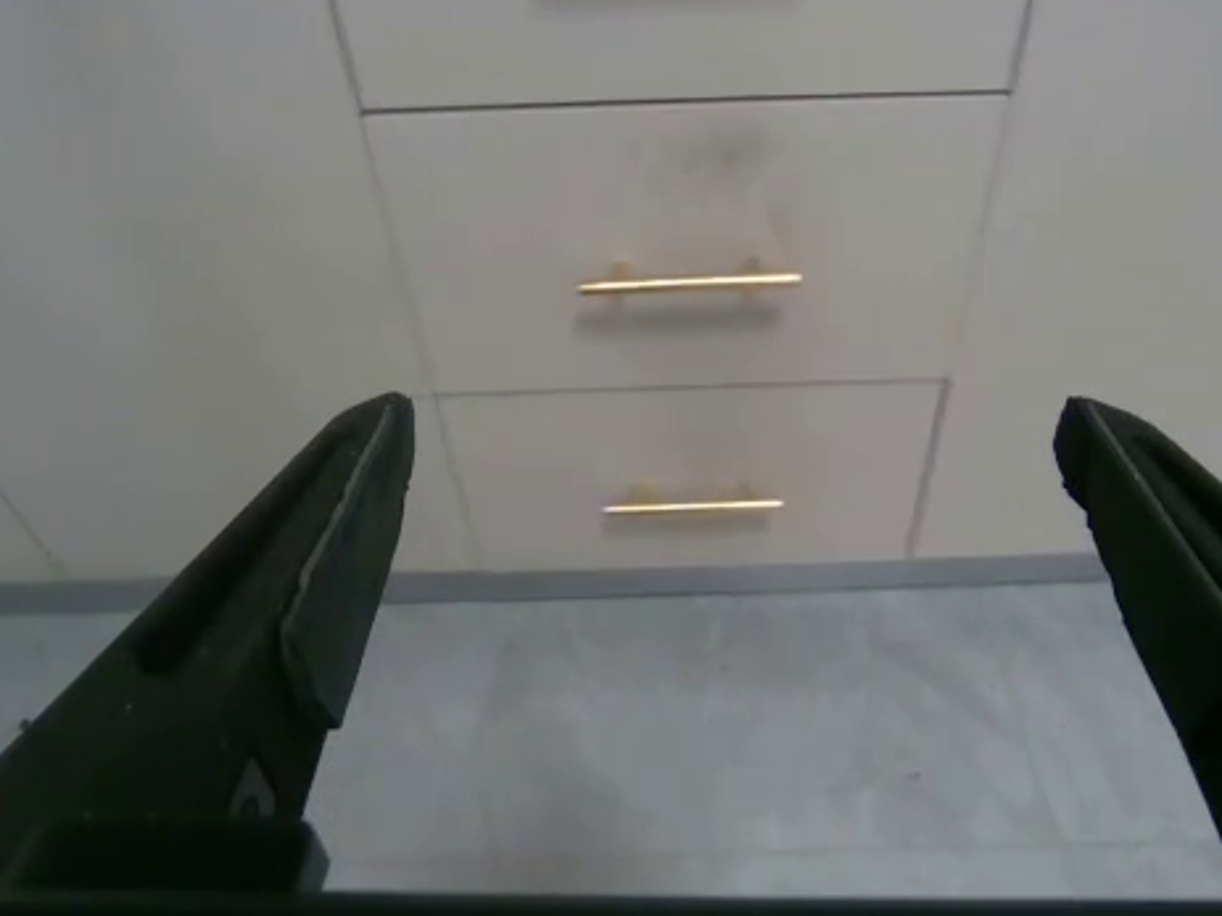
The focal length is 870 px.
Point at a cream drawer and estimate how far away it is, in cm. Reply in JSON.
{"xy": [824, 188], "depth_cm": 59.5}
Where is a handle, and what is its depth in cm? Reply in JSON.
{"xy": [753, 281], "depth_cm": 63.5}
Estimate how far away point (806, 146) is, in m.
0.57
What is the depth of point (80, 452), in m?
0.74
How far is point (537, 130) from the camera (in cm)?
56.1
